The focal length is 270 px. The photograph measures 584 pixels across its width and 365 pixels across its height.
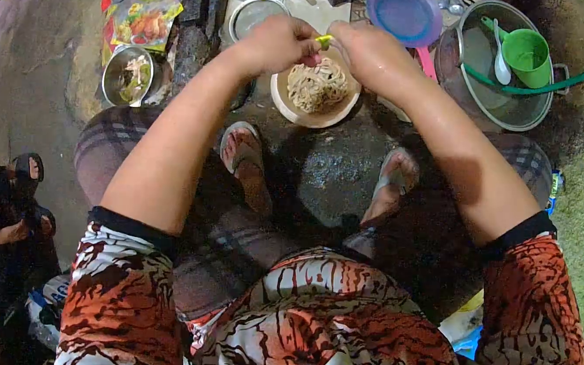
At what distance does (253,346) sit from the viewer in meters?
0.190

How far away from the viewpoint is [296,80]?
0.686 meters

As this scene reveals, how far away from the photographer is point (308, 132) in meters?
0.702

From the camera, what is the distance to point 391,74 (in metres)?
0.266

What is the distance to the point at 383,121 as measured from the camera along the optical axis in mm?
705

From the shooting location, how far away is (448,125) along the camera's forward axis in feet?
0.811

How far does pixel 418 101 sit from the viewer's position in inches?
10.19

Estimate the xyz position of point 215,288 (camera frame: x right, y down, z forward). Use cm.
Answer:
(-10.9, 14.6, 34.3)

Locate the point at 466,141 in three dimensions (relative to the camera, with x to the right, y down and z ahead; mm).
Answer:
(184, -47, 240)

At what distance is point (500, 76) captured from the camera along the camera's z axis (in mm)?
494

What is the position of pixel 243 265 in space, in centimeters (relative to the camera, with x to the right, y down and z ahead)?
(-7.0, 11.7, 36.4)

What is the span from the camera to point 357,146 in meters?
0.679
